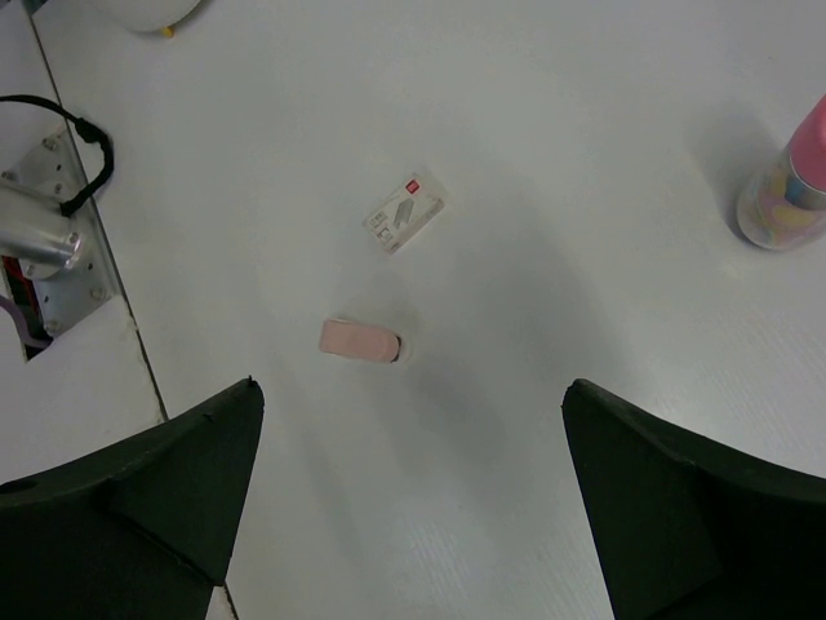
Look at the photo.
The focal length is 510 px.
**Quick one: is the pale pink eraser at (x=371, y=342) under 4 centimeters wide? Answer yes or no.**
yes

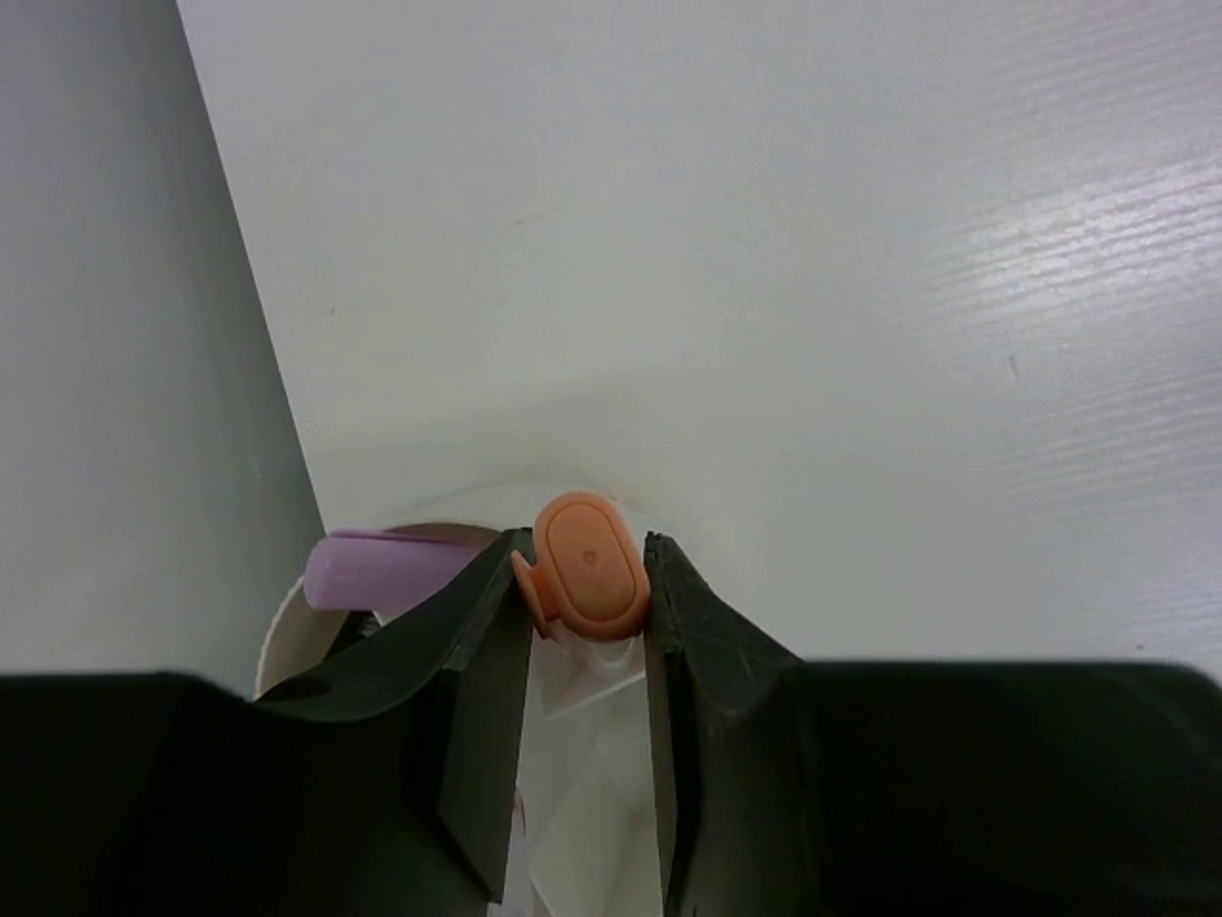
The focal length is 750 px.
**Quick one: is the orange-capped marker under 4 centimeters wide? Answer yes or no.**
yes

